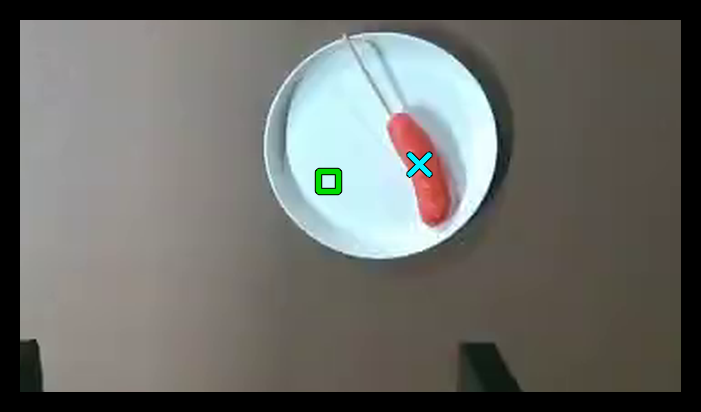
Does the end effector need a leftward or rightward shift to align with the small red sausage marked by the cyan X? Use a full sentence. From the hand's current position, the small red sausage marked by the cyan X is to the right.
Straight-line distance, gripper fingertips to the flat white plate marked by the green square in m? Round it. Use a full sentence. Right now, the flat white plate marked by the green square is 0.43 m from the gripper tips.
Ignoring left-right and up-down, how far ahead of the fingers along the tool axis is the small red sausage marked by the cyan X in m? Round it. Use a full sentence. Ignoring sideways offset, the small red sausage marked by the cyan X is ahead of the fingertips along the approach axis by 0.39 m.
